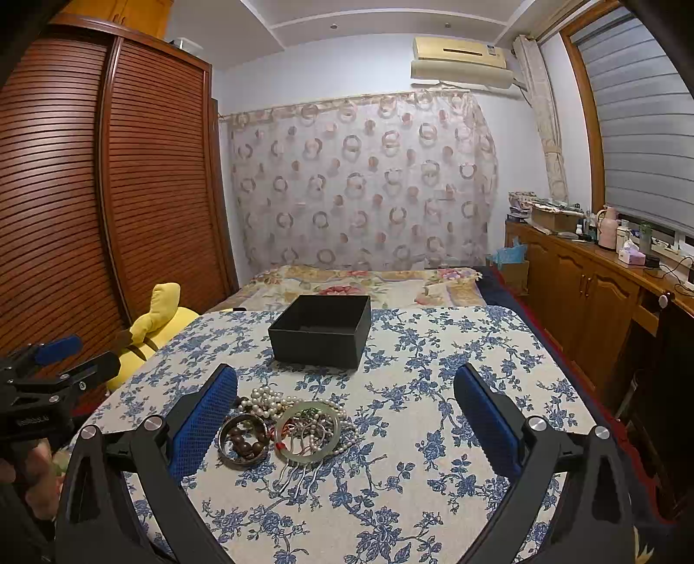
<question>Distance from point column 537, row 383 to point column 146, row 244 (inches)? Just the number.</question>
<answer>49</answer>
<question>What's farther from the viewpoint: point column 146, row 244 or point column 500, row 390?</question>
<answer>point column 146, row 244</answer>
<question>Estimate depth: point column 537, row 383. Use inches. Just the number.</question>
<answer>11</answer>
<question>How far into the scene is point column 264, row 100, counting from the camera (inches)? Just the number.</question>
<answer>74</answer>
